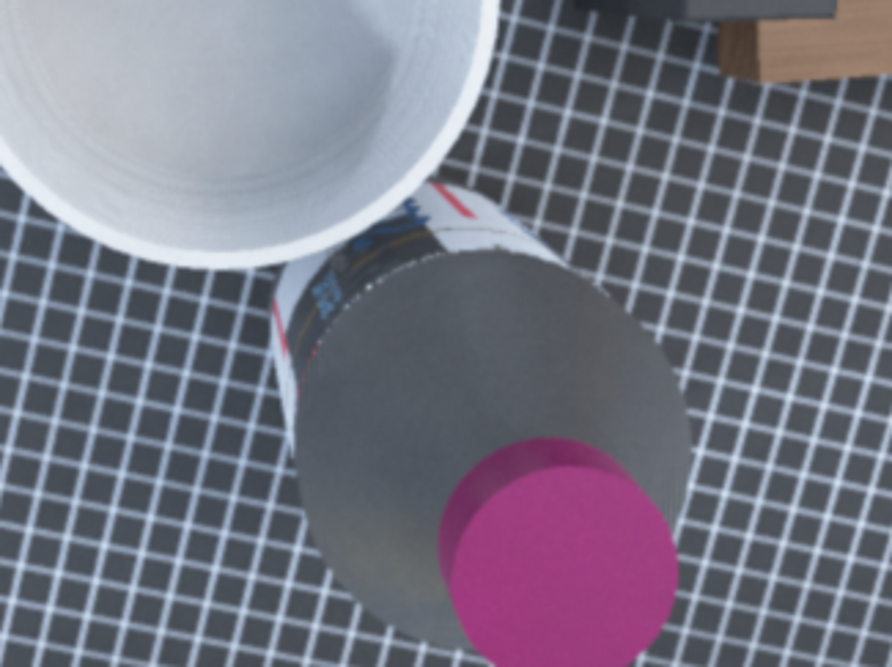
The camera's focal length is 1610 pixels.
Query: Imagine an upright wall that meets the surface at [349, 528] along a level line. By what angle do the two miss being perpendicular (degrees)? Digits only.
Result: 60
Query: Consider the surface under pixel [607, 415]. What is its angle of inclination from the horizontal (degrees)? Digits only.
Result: 59
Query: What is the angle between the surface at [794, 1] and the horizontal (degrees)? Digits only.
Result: 2
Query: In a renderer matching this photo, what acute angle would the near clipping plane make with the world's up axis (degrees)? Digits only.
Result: 74
